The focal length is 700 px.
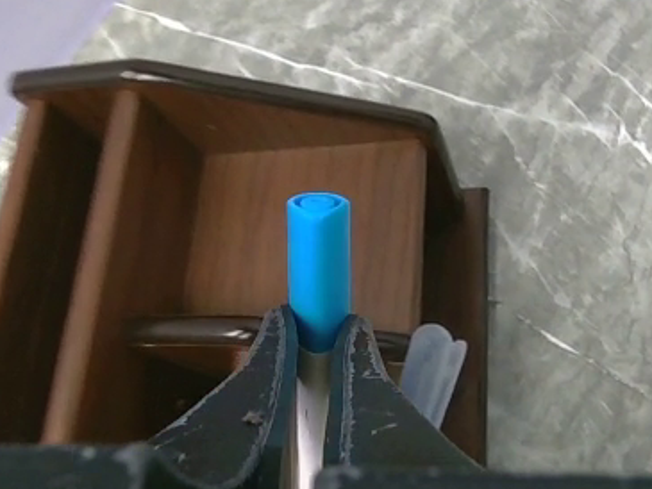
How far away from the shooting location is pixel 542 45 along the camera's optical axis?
330mm

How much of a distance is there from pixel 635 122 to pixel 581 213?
0.161 feet

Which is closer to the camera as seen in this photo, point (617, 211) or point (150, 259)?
point (150, 259)

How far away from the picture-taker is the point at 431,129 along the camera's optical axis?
23.2 centimetres

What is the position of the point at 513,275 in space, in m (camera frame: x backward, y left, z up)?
(-0.296, -0.080, -0.013)

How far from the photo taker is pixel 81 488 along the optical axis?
0.033 m

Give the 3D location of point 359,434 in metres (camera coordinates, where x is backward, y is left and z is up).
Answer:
(-0.084, -0.004, -0.023)

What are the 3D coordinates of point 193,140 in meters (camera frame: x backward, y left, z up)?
(-0.250, 0.047, 0.037)

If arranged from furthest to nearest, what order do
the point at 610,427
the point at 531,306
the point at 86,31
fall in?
the point at 86,31
the point at 531,306
the point at 610,427

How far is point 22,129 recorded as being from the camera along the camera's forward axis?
0.232m

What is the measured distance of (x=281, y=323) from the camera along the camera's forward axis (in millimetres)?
134

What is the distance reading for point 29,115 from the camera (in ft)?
0.765

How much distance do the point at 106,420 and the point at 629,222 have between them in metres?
0.217

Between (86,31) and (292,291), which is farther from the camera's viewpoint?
(86,31)

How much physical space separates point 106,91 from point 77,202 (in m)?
0.043

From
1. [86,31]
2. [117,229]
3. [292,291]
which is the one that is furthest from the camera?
[86,31]

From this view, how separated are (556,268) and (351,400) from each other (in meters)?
0.217

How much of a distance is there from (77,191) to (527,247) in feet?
0.596

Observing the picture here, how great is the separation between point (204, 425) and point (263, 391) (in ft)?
0.046

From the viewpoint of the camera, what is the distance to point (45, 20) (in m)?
0.412

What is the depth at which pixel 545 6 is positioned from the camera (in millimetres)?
337

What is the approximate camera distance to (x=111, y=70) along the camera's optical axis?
220mm
